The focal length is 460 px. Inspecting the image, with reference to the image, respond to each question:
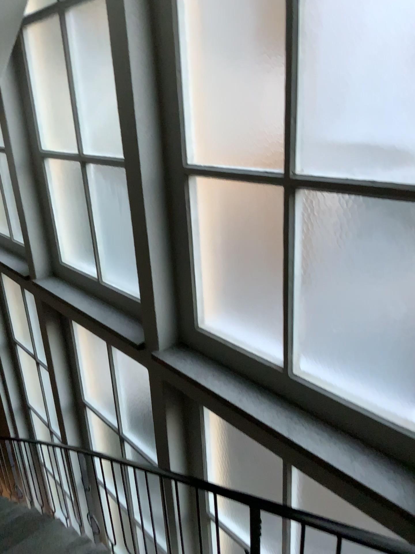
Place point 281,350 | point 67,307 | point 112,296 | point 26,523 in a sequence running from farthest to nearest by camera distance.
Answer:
point 26,523 > point 67,307 > point 112,296 > point 281,350

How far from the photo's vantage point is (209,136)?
2020 millimetres

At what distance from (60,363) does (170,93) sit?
2703 mm

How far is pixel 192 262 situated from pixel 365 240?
38.9 inches

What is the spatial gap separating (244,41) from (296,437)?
5.07ft

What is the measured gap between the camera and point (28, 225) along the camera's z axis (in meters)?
3.66

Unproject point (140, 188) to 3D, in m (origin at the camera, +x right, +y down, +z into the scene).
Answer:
(-0.32, -0.40, 2.22)

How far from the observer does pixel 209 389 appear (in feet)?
7.02

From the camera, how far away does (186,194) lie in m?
2.22

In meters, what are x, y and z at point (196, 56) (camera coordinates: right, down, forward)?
(-0.04, -0.92, 1.97)

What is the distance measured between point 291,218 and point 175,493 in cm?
152

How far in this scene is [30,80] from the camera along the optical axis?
3289 mm

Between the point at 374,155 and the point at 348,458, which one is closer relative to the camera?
the point at 374,155

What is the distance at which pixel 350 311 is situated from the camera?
5.50ft

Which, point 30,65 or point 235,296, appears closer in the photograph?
point 235,296

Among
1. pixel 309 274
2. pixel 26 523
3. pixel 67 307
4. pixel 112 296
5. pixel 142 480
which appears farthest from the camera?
pixel 26 523

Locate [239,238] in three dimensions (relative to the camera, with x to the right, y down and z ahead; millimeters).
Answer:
(148, -146, 2039)

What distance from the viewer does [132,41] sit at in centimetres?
204

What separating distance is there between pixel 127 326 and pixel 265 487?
1233 mm

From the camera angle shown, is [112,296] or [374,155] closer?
[374,155]

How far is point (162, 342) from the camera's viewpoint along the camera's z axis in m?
2.47

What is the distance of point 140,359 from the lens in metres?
2.67

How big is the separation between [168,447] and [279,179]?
1.83 metres
